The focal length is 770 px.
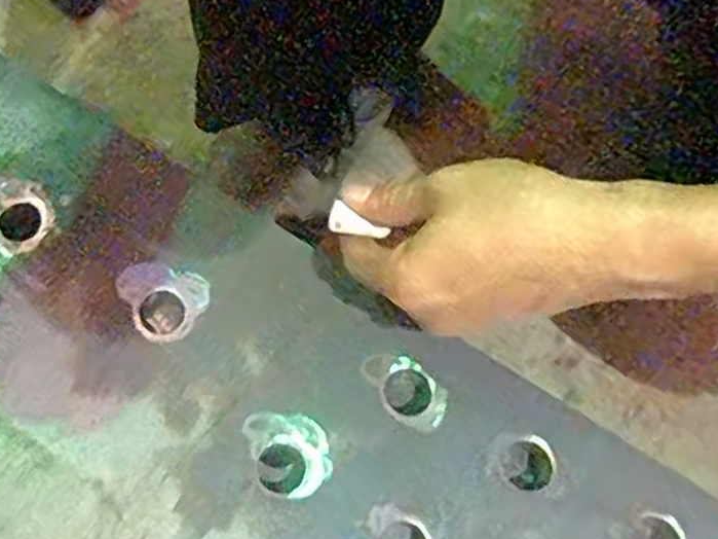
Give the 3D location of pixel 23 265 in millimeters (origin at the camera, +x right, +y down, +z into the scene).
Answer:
(-189, -2, 408)

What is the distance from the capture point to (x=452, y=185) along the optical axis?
1.082 feet

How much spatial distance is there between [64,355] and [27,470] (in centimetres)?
6.2

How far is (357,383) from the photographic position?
0.412m

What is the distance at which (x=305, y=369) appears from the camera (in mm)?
410

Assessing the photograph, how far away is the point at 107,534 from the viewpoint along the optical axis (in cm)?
36.4

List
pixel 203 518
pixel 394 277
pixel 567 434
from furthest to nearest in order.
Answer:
pixel 567 434
pixel 203 518
pixel 394 277

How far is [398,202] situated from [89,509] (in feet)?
0.699

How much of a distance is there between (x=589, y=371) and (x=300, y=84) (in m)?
0.312

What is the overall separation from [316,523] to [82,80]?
43.6 cm

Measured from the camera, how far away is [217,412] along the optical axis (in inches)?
15.58

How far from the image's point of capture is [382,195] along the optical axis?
358 mm

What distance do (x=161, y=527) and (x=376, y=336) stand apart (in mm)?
148

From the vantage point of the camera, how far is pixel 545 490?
0.402m

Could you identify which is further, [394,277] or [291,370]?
[291,370]

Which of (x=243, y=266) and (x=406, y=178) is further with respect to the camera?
(x=243, y=266)

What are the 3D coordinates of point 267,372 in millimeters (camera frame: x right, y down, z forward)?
(-50, 55, 406)

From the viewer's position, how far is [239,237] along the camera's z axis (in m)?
0.429

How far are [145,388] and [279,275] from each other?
0.095 metres

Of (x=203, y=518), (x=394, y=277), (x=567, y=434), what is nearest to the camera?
(x=394, y=277)

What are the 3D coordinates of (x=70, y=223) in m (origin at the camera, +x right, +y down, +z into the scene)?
(-0.167, -0.027, 0.423)

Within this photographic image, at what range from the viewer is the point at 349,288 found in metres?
0.422
